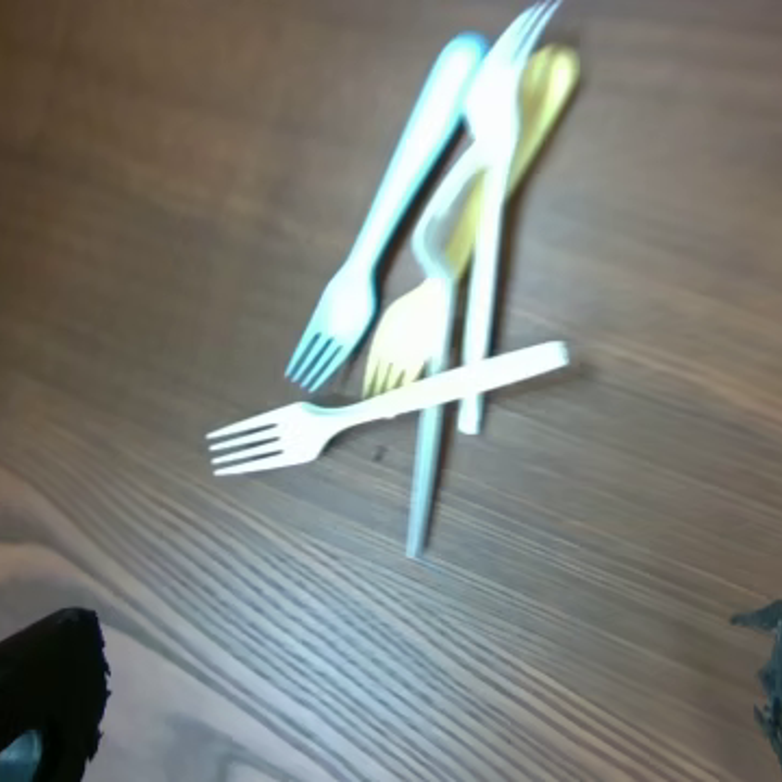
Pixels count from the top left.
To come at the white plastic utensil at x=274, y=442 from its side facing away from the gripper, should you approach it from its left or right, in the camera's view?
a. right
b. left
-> b
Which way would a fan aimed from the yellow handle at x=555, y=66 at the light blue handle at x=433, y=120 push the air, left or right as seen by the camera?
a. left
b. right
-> a
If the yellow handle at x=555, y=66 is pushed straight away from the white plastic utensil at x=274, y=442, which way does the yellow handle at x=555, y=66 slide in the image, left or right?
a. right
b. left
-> a
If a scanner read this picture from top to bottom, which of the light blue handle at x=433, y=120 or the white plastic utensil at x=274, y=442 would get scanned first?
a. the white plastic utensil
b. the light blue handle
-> b
